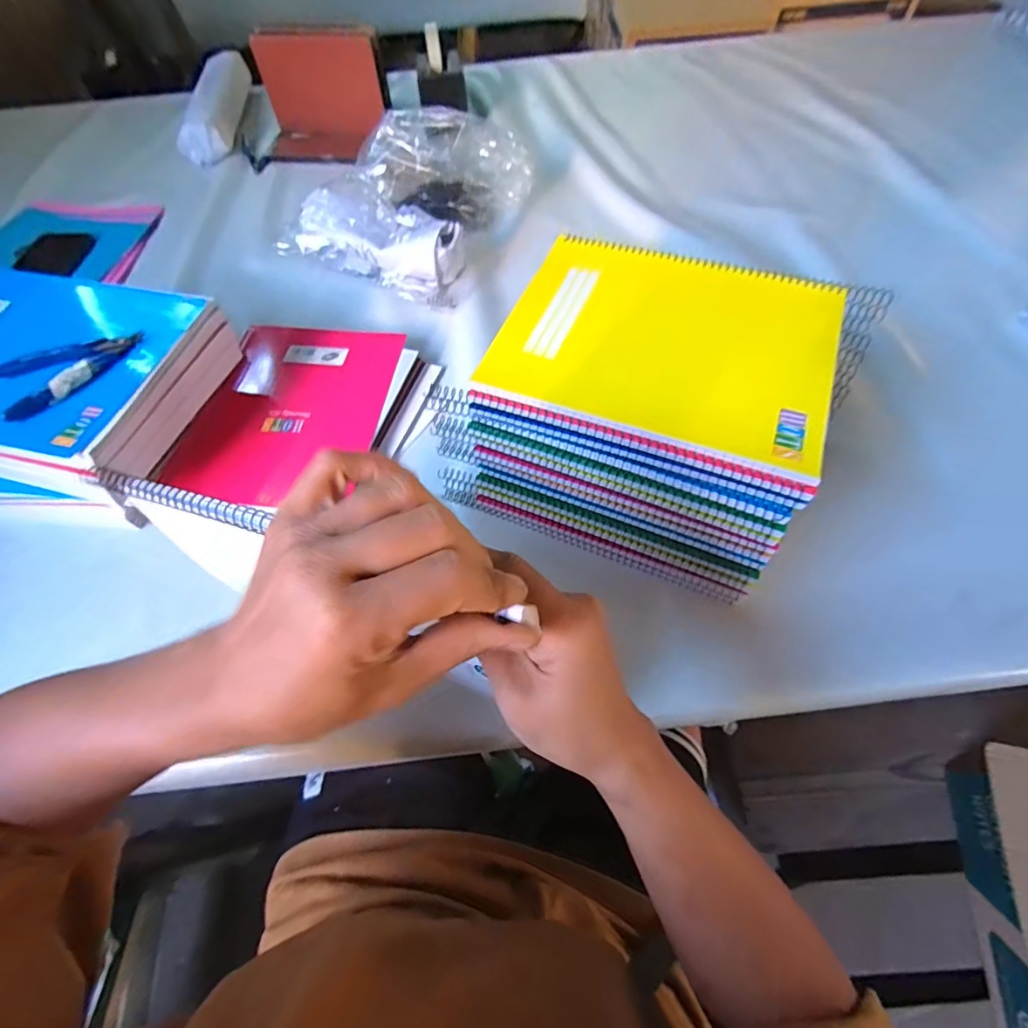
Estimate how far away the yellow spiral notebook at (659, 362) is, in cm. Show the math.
Edge pixels: (506, 317), (830, 415)
Actual size ≈ 26.5 cm
Size in the image = √((830 - 506)² + (415 - 317)²) = 338 px
Focal length ≈ 490 px
Distance from the camera = focal length × actual size / size in the image = 490 × 26.5 / 338 = 38.4 cm
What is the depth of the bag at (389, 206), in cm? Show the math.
Edge pixels: (476, 115), (361, 277)
Actual size ≈ 26.9 cm
Size in the image = √((476 - 361)² + (277 - 115)²) = 199 px
Distance from the camera = focal length × actual size / size in the image = 490 × 26.9 / 199 = 66.2 cm
